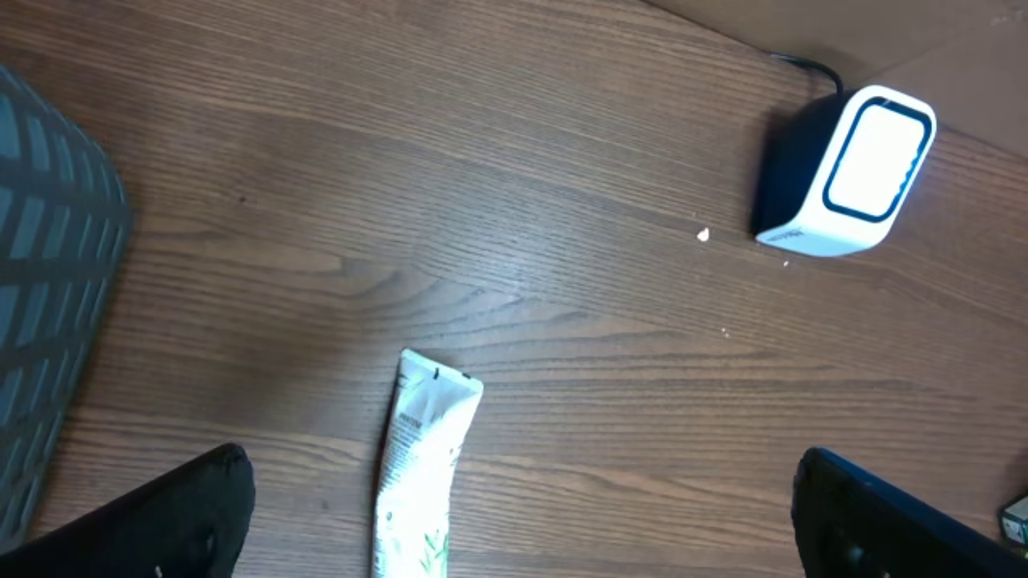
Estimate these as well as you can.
**Question:** Reading across the image the way English is read, which one comes later, the white tube or the white barcode scanner?
**Answer:** The white barcode scanner

**Question:** To make space for a caption beside the white tube, away from the white barcode scanner, should the image be padded on the left or right edge?
**Answer:** Left

**Question:** If pixel rows were numbered from the bottom of the photo upward, which of the white tube or the white barcode scanner would sit on a lower-numbered row?
**Answer:** The white tube

